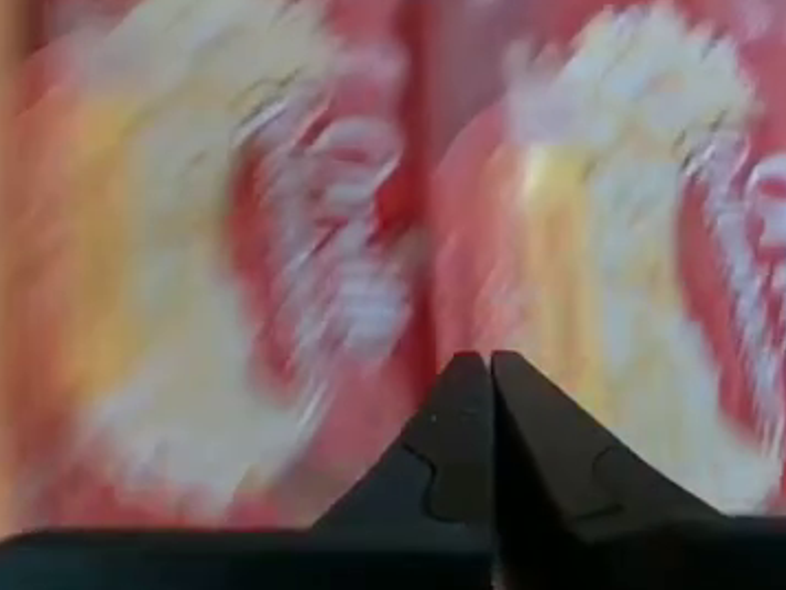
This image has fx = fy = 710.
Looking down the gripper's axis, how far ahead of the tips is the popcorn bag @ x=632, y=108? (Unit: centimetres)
About 6.7 centimetres.
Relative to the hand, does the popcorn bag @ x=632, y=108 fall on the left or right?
Right!
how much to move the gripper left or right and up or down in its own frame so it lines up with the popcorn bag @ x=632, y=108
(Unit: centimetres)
Right: 4.1 centimetres, up: 3.2 centimetres.
